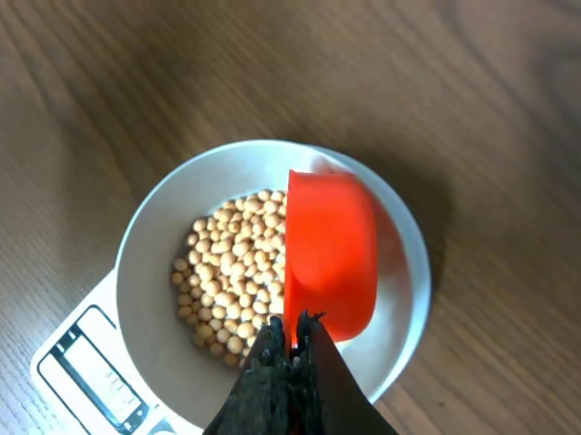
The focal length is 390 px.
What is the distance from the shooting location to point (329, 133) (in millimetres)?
251

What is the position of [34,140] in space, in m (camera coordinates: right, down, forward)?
(-0.174, -0.052, 0.260)

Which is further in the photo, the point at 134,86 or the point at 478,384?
the point at 134,86

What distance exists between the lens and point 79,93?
263 millimetres

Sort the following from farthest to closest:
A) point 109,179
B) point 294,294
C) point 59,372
point 109,179 > point 59,372 > point 294,294

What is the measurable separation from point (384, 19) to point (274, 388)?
0.26 meters

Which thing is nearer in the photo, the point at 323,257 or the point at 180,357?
the point at 323,257

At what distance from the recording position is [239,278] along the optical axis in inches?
7.67

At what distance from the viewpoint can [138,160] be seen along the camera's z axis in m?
0.25

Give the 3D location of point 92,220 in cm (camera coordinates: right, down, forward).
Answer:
(-12.8, 0.2, 25.0)

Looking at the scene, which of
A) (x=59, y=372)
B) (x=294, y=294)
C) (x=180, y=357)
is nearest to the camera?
(x=294, y=294)

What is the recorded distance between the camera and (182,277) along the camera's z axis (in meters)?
0.19

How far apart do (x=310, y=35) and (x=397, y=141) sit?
92 millimetres

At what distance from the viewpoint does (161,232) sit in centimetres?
17.8

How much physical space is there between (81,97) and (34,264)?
0.12 metres

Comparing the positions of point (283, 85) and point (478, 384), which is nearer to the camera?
point (478, 384)

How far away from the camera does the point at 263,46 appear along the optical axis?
0.857 ft

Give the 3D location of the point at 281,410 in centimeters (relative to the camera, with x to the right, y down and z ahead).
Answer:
(-0.2, 3.3, 6.7)

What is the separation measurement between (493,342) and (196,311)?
6.67 inches

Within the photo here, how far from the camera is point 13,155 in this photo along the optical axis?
259 mm

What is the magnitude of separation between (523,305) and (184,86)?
0.25 metres

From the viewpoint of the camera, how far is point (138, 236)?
0.17 meters

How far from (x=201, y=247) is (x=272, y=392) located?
13.7 centimetres
